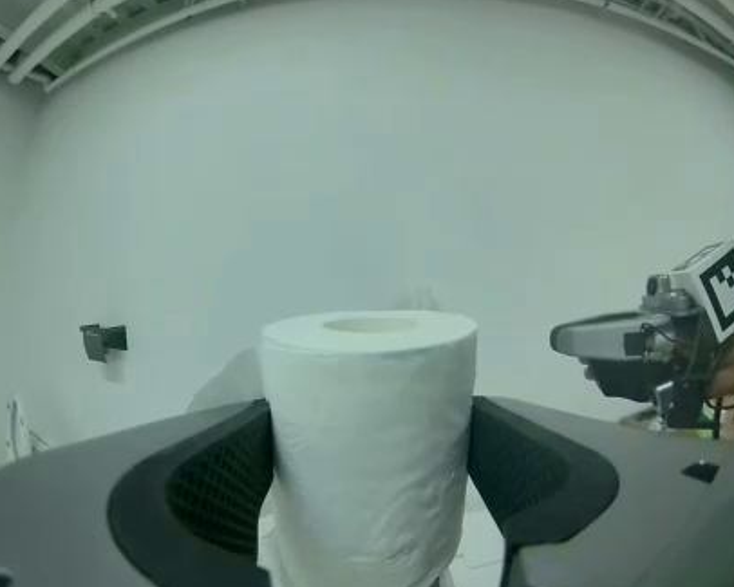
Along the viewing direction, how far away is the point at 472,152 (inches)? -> approx. 31.7 in
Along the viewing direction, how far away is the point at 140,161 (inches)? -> approx. 34.3 in
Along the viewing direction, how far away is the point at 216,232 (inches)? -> approx. 33.6 in
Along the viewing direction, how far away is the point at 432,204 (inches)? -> approx. 32.1 in
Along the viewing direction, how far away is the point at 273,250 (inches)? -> approx. 33.1 in
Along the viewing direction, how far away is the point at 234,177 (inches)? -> approx. 33.4 in
